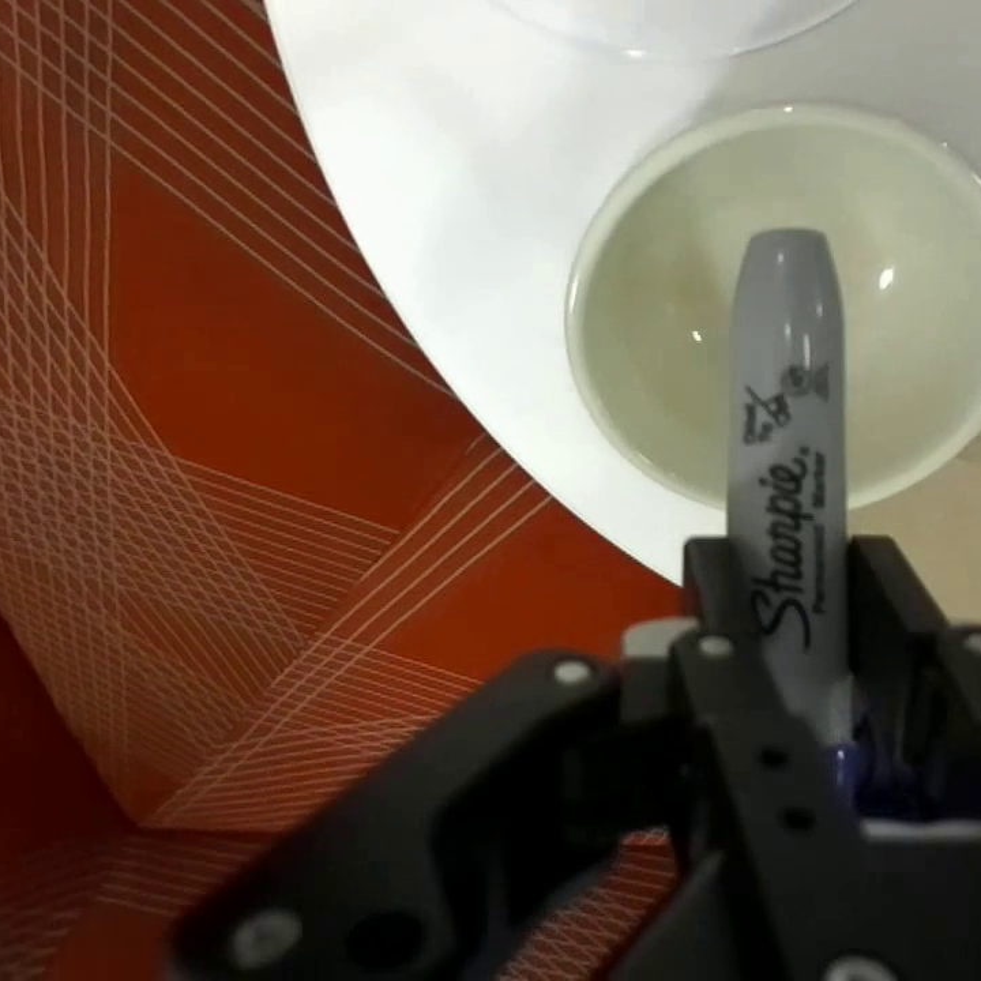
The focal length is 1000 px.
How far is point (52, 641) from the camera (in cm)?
85.2
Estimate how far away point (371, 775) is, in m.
0.10
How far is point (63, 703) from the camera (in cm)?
89.9
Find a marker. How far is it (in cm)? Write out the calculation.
Position in the image: (789, 368)
Endpoints: (726, 518), (846, 513)
Apparent span = sqrt((846 - 726)^2 + (518 - 513)^2) = 120 px
True span: about 2.0 cm
Depth = focal length * true span / apparent span = 1000 * 2.0 / 120 = 16.7 cm
